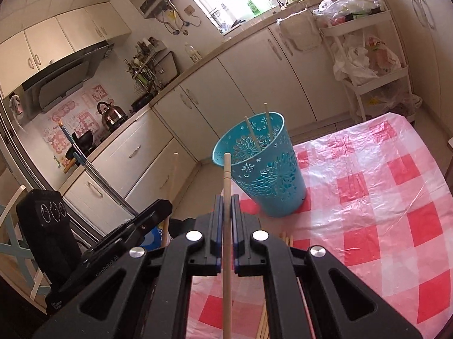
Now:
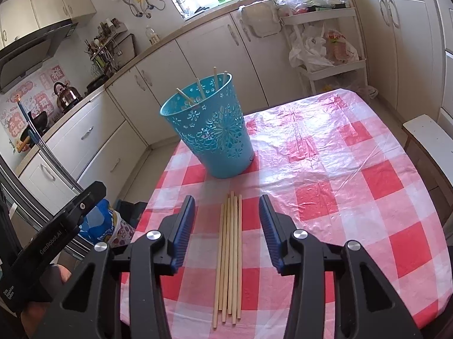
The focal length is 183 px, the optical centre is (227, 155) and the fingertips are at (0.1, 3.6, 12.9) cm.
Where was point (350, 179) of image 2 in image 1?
[395, 224]
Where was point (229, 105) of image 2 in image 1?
[283, 153]
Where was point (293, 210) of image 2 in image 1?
[339, 255]
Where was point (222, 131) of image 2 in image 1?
[276, 179]
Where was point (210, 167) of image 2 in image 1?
[264, 206]
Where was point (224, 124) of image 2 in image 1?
[278, 172]
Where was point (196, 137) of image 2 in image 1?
[251, 185]
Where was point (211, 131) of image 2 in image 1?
[265, 180]
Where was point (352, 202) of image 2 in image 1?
[394, 249]
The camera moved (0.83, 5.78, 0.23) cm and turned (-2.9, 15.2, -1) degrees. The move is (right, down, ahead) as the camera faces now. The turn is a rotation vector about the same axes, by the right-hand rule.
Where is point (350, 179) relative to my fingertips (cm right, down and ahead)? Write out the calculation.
Match in image 1: (395, 224)
Lens distortion: too large to triangulate
Depth by eye ≈ 22.1 cm
Right of the camera ≈ 17.9 cm
Down from the camera ≈ 3.5 cm
From the fingertips = (right, down, depth) - fingertips = (17.9, 3.5, 22.1) - (0.1, 3.6, 12.9) = (17.8, -0.1, 9.2) cm
Is that point where the fingertips would close? no
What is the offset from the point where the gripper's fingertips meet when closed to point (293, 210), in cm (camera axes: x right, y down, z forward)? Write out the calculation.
Match in image 1: (339, 255)
Lens distortion: too large to triangulate
Depth by eye ≈ 23.5 cm
Right of the camera ≈ 9.2 cm
Down from the camera ≈ 7.6 cm
From the fingertips = (right, down, depth) - fingertips = (9.2, 7.6, 23.5) - (0.1, 3.6, 12.9) = (9.1, 4.0, 10.6) cm
Is that point where the fingertips would close? no
